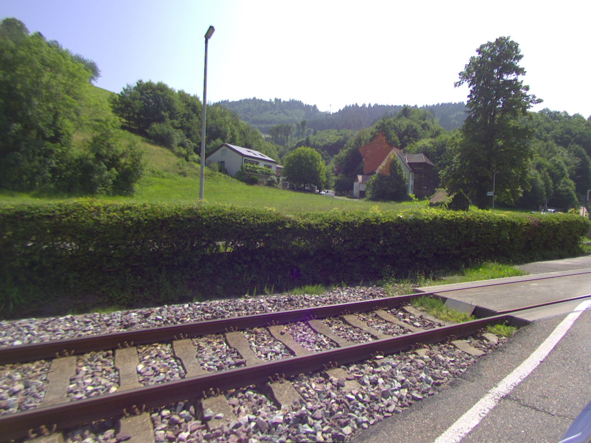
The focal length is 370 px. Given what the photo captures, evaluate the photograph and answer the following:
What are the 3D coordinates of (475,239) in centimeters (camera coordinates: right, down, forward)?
(510, 49, 1011)

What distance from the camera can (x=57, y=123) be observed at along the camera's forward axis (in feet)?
145

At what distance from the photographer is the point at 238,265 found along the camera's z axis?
760 centimetres

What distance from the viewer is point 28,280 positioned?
604 cm

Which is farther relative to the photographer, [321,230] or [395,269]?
[395,269]

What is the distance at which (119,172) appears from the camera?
149ft

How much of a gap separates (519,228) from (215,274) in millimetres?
9317

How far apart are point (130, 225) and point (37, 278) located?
1.56 meters

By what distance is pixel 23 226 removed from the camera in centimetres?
585

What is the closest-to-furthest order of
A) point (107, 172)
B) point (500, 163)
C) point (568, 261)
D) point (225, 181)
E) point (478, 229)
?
point (478, 229), point (568, 261), point (107, 172), point (500, 163), point (225, 181)

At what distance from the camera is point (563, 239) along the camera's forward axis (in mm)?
12818

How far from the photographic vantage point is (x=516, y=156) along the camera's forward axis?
184 ft

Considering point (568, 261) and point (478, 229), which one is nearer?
point (478, 229)

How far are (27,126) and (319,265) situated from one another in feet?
135

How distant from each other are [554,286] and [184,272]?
734cm

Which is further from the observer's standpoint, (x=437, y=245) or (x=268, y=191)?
(x=268, y=191)

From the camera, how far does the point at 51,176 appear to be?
133ft

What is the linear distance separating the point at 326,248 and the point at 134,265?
12.7 feet

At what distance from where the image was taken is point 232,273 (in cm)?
742

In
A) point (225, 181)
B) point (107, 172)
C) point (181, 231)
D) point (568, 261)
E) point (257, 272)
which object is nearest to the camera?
point (181, 231)

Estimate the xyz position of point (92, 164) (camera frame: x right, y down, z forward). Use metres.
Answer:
(-23.22, -6.35, 43.34)

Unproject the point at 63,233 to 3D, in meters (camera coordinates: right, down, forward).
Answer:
(-3.70, 0.18, 6.06)

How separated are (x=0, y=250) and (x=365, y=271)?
690 centimetres
